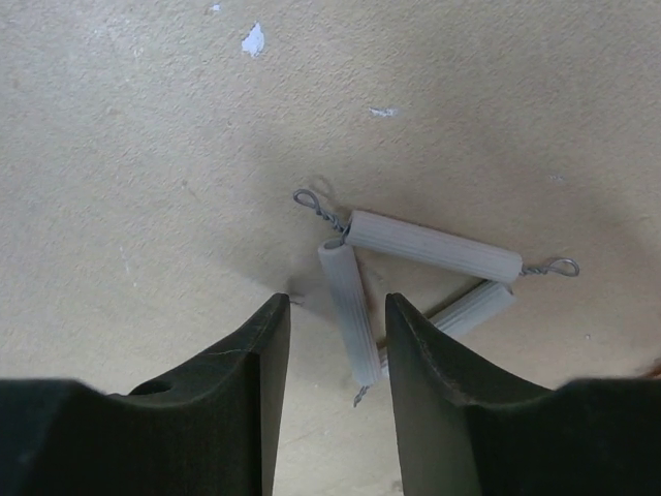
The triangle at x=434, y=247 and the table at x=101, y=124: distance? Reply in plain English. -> The vector from the triangle at x=434, y=247 to the table at x=101, y=124 has a length of 4.0 inches.
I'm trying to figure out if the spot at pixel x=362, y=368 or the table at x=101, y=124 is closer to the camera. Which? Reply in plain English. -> Depth-wise, of the spot at pixel x=362, y=368 and the table at x=101, y=124, the nearer is the table at x=101, y=124.
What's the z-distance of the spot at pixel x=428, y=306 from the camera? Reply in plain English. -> The depth of the spot at pixel x=428, y=306 is 6.2 inches.
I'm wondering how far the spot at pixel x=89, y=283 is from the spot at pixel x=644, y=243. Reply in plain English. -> The real-world distance between the spot at pixel x=644, y=243 and the spot at pixel x=89, y=283 is approximately 7.3 inches.
